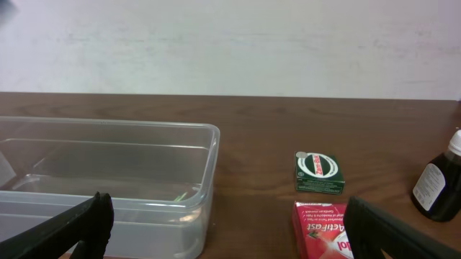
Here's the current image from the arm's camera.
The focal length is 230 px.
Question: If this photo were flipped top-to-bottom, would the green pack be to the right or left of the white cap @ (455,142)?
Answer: Left

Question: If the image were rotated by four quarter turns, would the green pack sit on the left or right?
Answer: Right

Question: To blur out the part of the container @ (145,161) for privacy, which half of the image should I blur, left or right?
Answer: Left

